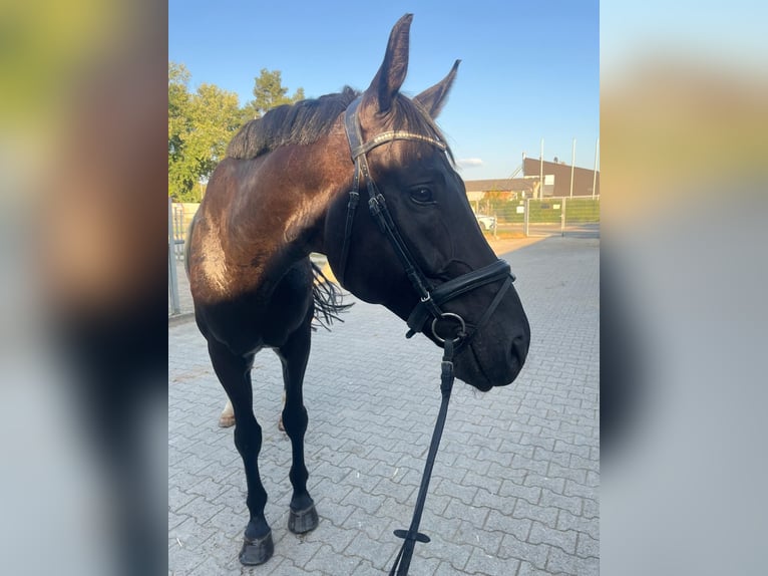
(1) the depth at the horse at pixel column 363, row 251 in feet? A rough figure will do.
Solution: 5
